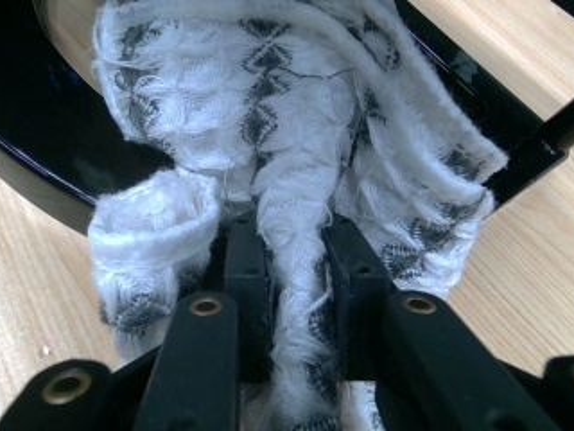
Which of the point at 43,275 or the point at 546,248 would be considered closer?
the point at 43,275

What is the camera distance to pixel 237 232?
0.287ft

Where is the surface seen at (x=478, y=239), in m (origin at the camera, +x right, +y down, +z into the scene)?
(0.077, 0.010, 0.165)

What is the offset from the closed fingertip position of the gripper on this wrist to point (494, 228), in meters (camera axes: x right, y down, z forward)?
(0.087, -0.001, 0.059)

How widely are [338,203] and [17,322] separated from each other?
0.087 m

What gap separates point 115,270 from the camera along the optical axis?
2.87 inches

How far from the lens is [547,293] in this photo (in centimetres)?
16.1

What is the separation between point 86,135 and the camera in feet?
0.280

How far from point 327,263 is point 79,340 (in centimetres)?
6.7

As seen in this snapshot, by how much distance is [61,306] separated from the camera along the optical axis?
10.0cm

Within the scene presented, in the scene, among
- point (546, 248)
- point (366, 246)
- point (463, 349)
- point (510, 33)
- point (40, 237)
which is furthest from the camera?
point (510, 33)

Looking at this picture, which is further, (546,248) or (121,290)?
(546,248)

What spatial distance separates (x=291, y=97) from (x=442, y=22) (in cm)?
22.1

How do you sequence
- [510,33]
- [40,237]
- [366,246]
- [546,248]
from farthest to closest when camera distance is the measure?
1. [510,33]
2. [546,248]
3. [40,237]
4. [366,246]

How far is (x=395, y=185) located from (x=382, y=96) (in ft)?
0.072

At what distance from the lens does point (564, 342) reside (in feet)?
0.494

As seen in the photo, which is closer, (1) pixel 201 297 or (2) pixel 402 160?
(1) pixel 201 297

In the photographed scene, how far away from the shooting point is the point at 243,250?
0.081 m

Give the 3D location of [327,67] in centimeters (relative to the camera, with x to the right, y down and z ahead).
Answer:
(1.0, -3.6, 9.5)

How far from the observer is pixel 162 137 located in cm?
8.8

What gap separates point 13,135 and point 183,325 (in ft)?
0.186

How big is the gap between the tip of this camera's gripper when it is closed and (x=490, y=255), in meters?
0.096

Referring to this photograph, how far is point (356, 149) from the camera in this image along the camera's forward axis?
0.327ft

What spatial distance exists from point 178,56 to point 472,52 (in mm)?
227

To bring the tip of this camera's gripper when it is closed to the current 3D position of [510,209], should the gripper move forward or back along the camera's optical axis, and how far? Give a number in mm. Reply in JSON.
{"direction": "forward", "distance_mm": 69}

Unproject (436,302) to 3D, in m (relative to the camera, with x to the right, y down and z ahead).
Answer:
(0.026, 0.015, 0.070)

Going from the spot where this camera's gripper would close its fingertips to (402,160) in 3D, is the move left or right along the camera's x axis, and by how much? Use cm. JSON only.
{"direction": "right", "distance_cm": 2.8}
